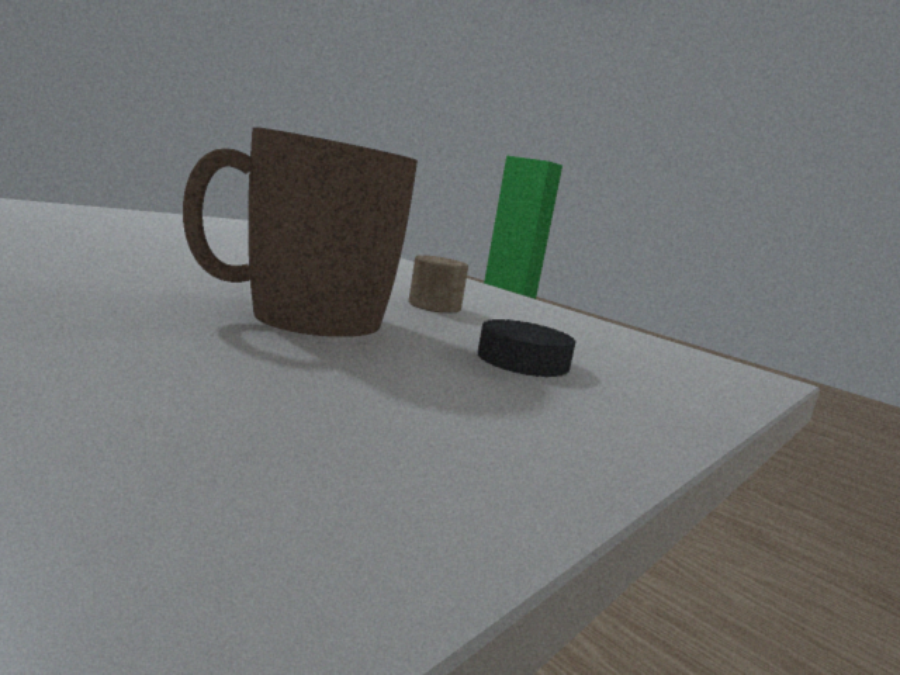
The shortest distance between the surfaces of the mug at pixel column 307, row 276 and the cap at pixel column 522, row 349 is 6.2 cm.
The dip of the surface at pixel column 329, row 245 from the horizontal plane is 86 deg.
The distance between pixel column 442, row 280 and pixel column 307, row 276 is 14.3 cm.
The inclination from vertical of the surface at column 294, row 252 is 5 deg.
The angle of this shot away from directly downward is 76 deg.
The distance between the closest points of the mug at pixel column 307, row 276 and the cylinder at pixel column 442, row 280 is 5.6 cm.
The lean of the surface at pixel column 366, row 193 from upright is 1 deg.
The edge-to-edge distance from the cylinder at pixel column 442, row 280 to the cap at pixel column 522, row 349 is 8.6 cm.
